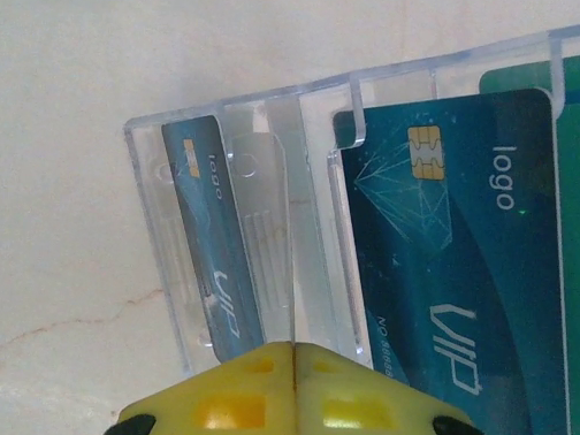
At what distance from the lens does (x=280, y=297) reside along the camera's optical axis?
155mm

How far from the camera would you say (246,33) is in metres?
0.147

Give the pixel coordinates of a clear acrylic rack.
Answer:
(152, 216)

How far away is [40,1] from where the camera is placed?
134 mm

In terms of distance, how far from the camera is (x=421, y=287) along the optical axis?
104 millimetres

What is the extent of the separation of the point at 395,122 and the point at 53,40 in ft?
0.359

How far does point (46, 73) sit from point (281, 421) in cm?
12.9

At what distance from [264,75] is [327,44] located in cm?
2.4

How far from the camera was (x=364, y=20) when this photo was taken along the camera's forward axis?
6.02 inches

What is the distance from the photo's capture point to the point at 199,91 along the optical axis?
0.487ft

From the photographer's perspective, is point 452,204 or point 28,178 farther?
point 28,178

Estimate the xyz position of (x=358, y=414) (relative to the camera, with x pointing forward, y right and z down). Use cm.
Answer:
(7.5, 1.1, 3.2)

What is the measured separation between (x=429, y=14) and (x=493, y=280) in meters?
0.108

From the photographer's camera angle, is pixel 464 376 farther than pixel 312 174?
No

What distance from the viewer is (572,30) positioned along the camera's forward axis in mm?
169

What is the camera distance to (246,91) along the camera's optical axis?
0.495 ft

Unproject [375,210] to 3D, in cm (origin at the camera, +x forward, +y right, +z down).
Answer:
(10.9, 2.1, -0.2)

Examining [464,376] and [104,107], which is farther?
[104,107]
